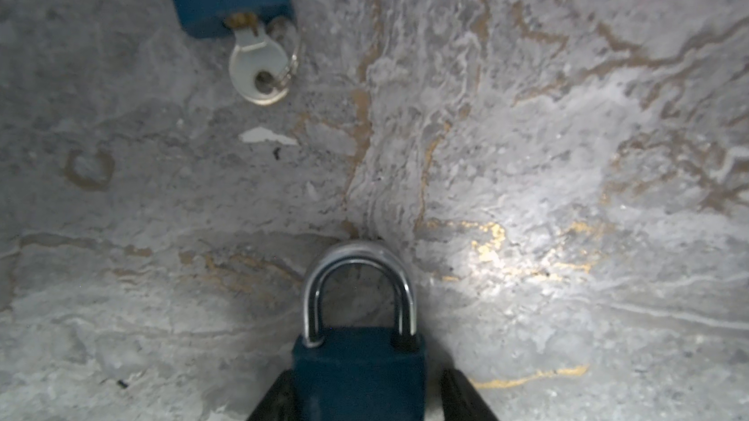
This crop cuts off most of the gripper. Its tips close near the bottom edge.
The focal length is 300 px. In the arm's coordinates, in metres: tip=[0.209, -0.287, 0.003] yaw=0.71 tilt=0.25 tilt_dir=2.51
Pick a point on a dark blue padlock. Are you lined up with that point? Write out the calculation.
Dark blue padlock: at (359, 402)
Where the gripper would land: (370, 394)
Offset right in the image ≈ -0.002 m
Offset up in the image ≈ 0.008 m (as if seen from straight overhead; perspective puts the point's pixel below the landing spot)
Image right, in the arm's axes = (cos(yaw), sin(yaw)) = (cos(0.71), sin(0.71)) = (0.758, 0.652)
Image up, in the arm's axes = (-sin(yaw), cos(yaw)) = (-0.652, 0.758)
Move = offset right × image right + offset up × image up = -0.002 × (0.758, 0.652) + 0.008 × (-0.652, 0.758) = (-0.007, 0.005) m
New position = tip + move = (0.209, -0.287) + (-0.007, 0.005) = (0.202, -0.282) m
Distance to move = √((-0.007)² + 0.005²) = 0.009 m
Lined up (within 0.02 m)? 0.009 < 0.02, so yes
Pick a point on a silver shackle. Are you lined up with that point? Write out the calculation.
Silver shackle: at (359, 253)
Where the gripper would land: (370, 394)
Offset right in the image ≈ -0.003 m
Offset up in the image ≈ 0.044 m
Image right, in the arm's axes = (cos(yaw), sin(yaw)) = (cos(0.71), sin(0.71)) = (0.758, 0.652)
Image up, in the arm's axes = (-sin(yaw), cos(yaw)) = (-0.652, 0.758)
Move = offset right × image right + offset up × image up = -0.003 × (0.758, 0.652) + 0.044 × (-0.652, 0.758) = (-0.031, 0.031) m
New position = tip + move = (0.209, -0.287) + (-0.031, 0.031) = (0.178, -0.256) m
Distance to move = √((-0.031)² + 0.031²) = 0.044 m
Lined up (within 0.02 m)? 0.044 ≥ 0.02, so no
